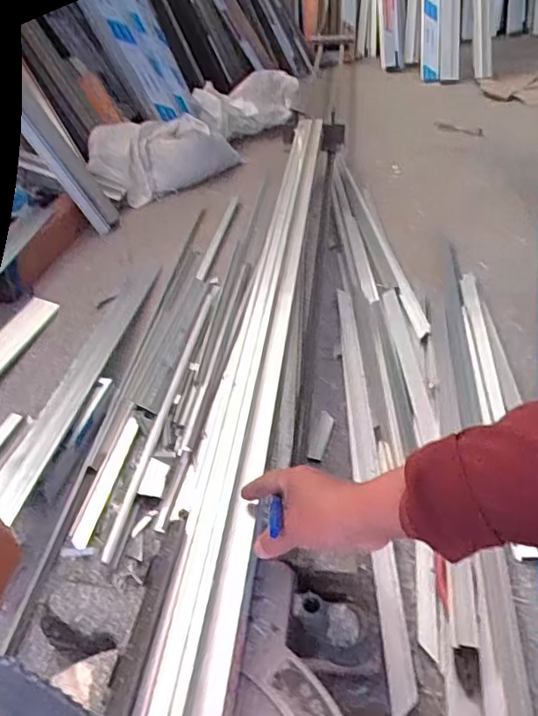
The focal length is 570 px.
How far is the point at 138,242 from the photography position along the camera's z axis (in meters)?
1.44

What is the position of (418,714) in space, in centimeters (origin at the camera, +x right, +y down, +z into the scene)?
(15.1, 36.2, 57.5)

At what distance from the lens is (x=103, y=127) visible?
165.4 cm

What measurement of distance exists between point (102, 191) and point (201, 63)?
1.18m

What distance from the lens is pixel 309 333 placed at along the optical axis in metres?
1.04

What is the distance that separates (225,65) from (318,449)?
85.23 inches

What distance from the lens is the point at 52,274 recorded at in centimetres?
127.2

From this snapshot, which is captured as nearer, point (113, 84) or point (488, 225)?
point (488, 225)

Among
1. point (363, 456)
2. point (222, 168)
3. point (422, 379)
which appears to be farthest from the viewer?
point (222, 168)

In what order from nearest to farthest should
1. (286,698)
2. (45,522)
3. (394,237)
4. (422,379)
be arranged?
(286,698) → (45,522) → (422,379) → (394,237)

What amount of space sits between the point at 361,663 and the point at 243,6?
2647mm

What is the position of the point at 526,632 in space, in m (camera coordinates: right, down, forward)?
(0.285, 0.304, 0.628)

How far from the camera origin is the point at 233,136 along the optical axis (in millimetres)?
1979

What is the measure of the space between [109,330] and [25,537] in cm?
44.9

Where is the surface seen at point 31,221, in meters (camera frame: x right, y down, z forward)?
(-0.565, -0.324, 1.347)

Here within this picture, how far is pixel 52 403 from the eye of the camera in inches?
34.46

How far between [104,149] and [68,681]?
1.47 metres

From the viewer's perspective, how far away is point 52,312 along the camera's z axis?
1202mm

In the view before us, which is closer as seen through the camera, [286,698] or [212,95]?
[286,698]

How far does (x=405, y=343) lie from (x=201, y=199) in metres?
0.83

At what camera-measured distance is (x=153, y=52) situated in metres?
1.78

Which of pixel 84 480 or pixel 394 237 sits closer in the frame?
pixel 84 480

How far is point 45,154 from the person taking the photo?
4.559 ft
